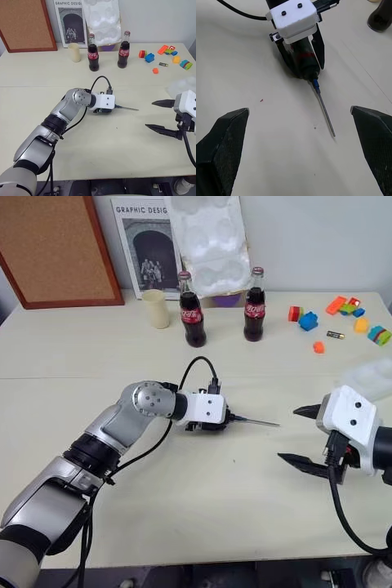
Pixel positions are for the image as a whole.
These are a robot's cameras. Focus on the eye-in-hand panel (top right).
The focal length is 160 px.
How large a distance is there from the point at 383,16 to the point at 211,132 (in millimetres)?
473

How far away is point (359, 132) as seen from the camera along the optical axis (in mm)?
96

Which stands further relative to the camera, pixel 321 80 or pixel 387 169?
pixel 321 80

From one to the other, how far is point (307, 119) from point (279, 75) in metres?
0.092

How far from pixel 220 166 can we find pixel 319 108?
0.227 metres

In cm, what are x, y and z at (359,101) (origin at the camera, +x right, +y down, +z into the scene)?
(12.0, 0.7, 30.1)

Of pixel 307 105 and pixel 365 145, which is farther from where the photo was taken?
pixel 307 105

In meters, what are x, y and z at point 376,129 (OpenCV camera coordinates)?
(0.038, 0.014, 0.076)

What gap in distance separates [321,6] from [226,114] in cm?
18.1

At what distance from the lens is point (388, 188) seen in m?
0.069

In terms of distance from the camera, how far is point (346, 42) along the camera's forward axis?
0.381 metres

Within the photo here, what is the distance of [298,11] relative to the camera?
0.575 ft

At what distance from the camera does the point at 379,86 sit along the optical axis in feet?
1.093

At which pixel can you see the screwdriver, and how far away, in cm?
[303,60], 26.3 cm

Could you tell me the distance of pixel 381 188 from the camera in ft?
0.243

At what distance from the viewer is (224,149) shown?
6.3 cm

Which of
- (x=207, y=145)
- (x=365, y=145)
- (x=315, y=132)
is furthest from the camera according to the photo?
(x=315, y=132)

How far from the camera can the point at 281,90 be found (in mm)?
275
